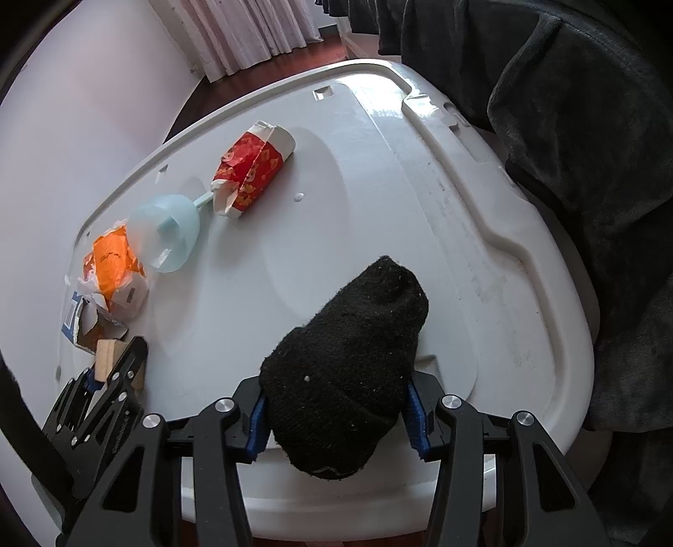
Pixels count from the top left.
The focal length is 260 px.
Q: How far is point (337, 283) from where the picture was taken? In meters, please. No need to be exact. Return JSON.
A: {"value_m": 0.15}
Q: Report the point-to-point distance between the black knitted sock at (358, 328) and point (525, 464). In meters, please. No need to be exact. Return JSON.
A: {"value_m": 0.07}
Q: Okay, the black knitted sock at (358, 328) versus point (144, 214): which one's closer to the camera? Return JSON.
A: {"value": "black knitted sock at (358, 328)"}
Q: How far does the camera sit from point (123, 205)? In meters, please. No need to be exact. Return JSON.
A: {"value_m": 0.28}
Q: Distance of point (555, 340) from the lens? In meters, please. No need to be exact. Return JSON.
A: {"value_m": 0.10}
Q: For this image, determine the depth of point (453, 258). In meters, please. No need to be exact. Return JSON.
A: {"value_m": 0.14}
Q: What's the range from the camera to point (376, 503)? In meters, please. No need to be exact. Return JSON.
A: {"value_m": 0.09}
